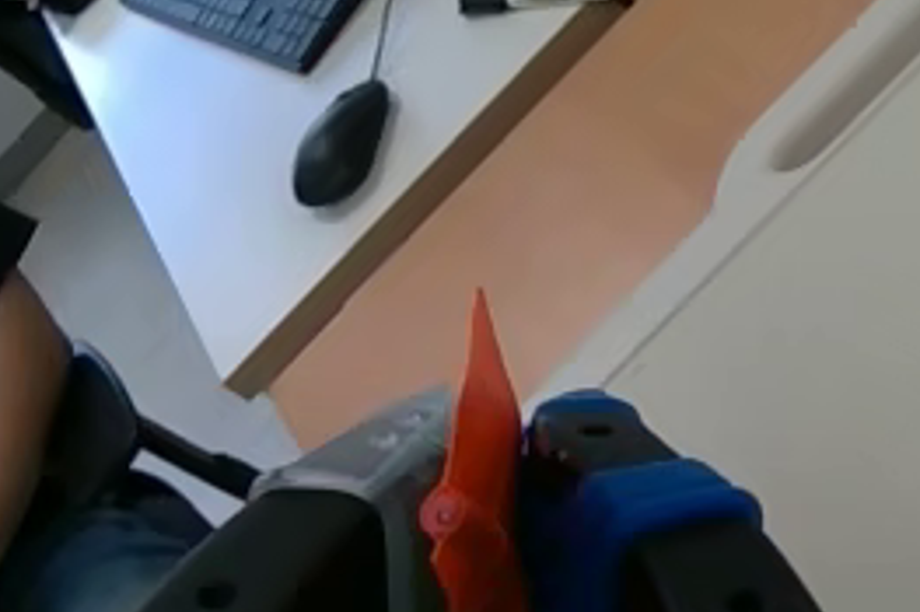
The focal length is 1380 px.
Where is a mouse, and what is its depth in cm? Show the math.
Location: (341, 148)
Edge pixels: (310, 208), (375, 80)
Span in the image = √((375 - 310)² + (208 - 80)²) = 144 px
Actual span ≈ 10.0 cm
Distance = focal length · actual span / span in the image = 1380 · 10.0 / 144 = 95.8 cm
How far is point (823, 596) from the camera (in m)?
0.297
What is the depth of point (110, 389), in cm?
112.7
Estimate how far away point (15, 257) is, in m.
1.145
